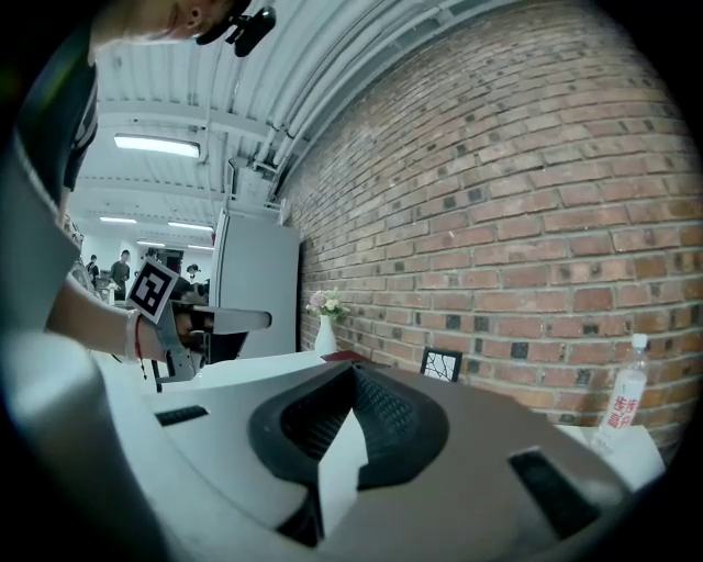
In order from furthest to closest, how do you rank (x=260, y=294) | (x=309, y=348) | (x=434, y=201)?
1. (x=309, y=348)
2. (x=260, y=294)
3. (x=434, y=201)

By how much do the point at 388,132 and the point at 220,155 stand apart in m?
2.632

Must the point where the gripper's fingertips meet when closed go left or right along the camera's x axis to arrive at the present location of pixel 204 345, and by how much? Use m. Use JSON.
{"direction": "left", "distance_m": 0.194}

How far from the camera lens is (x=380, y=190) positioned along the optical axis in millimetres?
672

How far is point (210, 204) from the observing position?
295.1 centimetres

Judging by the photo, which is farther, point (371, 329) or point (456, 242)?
point (371, 329)

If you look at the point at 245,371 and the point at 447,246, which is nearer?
the point at 447,246

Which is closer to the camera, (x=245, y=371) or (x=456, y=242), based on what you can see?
(x=456, y=242)

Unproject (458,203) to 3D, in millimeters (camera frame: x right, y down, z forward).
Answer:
(318, -215, 418)

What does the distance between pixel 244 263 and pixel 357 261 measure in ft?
2.321

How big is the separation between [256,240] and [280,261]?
21.1 cm

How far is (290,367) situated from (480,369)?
66.0cm

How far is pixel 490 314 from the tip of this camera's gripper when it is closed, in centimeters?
43.1

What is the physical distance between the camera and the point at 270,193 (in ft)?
7.552

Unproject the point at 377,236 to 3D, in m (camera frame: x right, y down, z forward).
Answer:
(0.107, -0.164, 0.671)

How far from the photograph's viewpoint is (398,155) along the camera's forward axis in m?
0.601

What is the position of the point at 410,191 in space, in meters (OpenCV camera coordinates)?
(0.217, -0.314, 0.555)

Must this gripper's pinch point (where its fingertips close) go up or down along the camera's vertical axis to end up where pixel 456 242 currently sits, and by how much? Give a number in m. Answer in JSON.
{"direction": "up", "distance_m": 0.151}

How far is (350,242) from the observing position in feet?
2.642

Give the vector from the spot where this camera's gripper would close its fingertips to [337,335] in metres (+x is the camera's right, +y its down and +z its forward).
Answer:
(-0.065, 0.258, 0.726)

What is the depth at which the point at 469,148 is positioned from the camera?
0.375 m

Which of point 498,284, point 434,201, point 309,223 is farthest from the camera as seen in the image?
point 309,223

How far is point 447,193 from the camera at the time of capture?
44.6 cm

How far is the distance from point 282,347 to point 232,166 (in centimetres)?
241.5

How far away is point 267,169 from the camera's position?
1.845m

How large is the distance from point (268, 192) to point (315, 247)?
6.350 feet

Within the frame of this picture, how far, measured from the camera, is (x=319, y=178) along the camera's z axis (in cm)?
119.7
